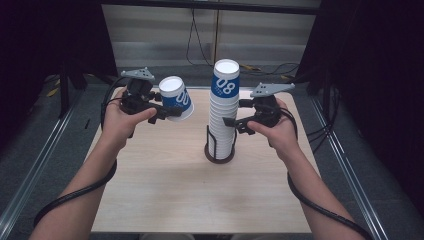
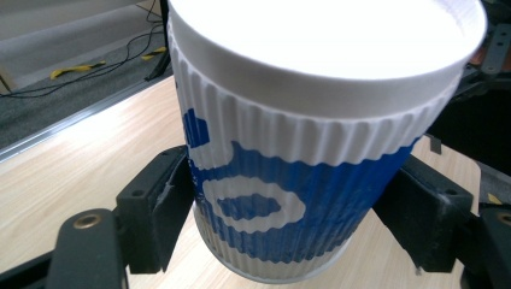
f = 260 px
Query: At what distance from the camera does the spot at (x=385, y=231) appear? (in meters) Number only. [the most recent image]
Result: 0.376
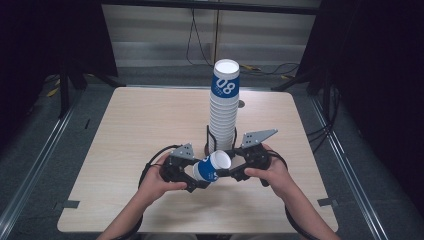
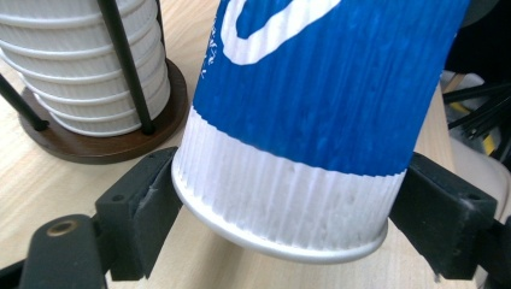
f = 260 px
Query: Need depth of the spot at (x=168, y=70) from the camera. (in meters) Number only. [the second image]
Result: 1.598
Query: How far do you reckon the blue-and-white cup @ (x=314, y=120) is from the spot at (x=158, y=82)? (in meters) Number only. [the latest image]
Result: 0.139
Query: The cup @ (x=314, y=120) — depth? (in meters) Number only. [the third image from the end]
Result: 0.047
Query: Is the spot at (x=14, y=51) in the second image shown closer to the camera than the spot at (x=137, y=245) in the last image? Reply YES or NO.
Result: NO
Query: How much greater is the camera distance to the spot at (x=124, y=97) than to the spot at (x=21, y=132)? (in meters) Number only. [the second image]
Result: 0.245
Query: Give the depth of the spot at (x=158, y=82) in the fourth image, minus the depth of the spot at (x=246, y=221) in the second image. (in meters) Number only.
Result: 0.093
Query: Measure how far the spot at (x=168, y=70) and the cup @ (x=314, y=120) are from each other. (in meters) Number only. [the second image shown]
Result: 1.706
